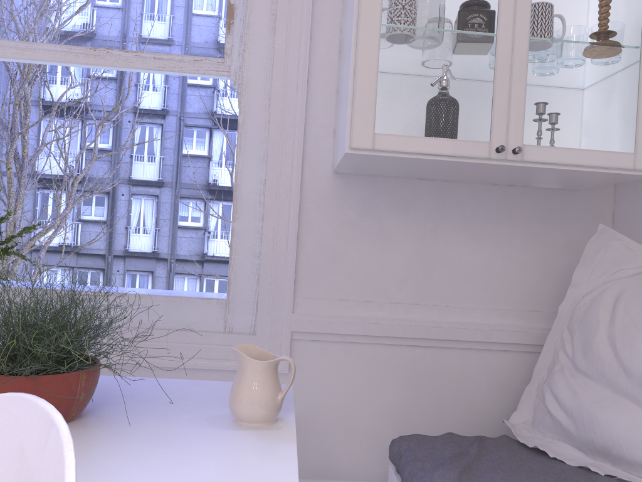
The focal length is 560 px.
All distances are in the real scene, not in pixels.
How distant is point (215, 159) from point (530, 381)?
3.91 meters

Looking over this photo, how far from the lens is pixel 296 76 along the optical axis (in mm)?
1777

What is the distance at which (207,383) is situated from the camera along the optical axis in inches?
57.1

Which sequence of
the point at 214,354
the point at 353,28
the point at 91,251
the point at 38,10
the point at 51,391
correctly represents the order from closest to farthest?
the point at 51,391, the point at 353,28, the point at 214,354, the point at 38,10, the point at 91,251

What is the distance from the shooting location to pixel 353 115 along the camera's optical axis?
4.58 ft

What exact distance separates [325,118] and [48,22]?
39.3 inches

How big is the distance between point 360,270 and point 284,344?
1.11ft

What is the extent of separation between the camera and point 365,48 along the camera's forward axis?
55.0 inches

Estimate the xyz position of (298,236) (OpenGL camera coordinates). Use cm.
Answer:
(-7, 2, -178)

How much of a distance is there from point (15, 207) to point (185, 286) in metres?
1.88

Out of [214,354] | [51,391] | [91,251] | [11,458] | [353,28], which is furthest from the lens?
[91,251]

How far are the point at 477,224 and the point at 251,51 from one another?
36.6 inches

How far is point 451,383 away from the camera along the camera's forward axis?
1811mm

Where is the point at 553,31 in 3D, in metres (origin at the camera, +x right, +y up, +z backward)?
(0.60, 0.54, -1.43)

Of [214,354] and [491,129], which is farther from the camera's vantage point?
[214,354]

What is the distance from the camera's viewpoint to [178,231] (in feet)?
16.6

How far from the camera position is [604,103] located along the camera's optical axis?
144 cm

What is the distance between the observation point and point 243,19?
6.25 feet

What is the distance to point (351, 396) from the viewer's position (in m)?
1.79

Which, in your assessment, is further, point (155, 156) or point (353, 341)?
point (155, 156)

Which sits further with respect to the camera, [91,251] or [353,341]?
[91,251]

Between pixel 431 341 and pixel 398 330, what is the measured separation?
12cm

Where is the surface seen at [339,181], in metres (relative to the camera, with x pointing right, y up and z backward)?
(0.06, 0.19, -1.79)
